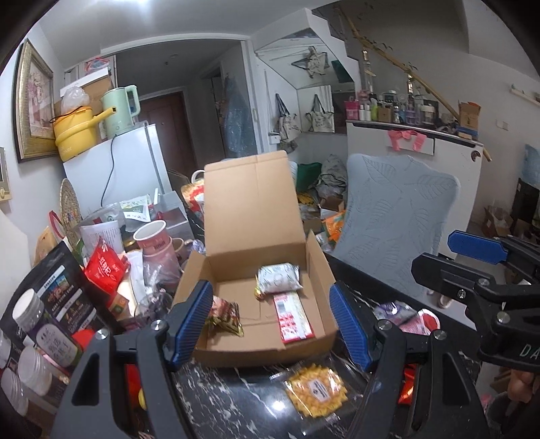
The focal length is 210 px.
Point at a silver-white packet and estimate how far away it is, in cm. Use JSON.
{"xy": [278, 279], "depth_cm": 41.3}
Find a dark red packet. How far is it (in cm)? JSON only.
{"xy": [224, 316], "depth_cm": 36.2}
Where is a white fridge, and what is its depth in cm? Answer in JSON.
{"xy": [115, 176], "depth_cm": 73.8}
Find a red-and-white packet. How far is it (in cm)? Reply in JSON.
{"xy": [292, 319], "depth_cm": 36.6}
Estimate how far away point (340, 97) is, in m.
2.154
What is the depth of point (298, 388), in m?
0.236
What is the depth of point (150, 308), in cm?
35.8
